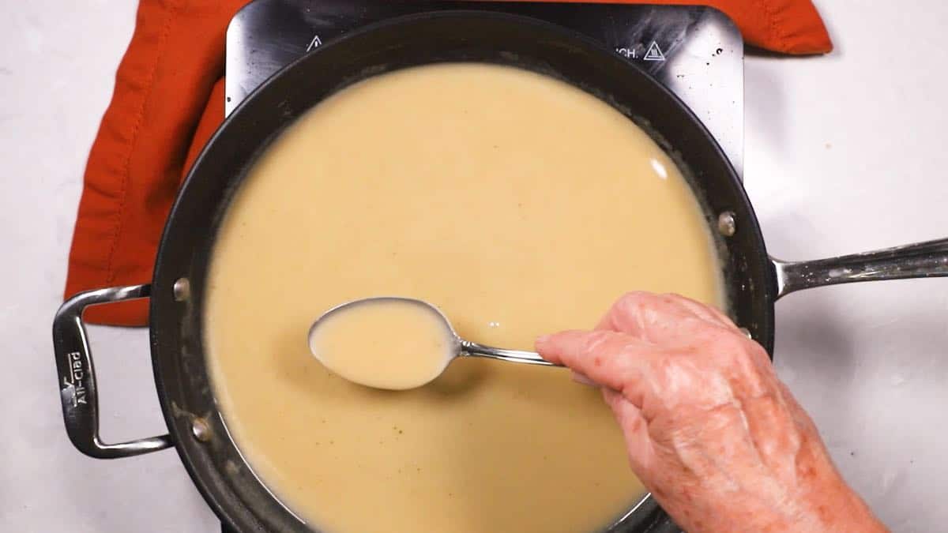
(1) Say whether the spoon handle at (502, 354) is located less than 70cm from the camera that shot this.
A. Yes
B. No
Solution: A
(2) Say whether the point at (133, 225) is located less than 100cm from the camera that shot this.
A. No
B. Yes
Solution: B
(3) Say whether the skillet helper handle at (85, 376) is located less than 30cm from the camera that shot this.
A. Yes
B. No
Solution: B
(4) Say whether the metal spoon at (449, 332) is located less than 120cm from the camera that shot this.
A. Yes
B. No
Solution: A
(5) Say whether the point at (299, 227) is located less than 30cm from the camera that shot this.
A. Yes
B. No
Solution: B
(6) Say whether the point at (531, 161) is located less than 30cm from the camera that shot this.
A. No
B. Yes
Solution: A
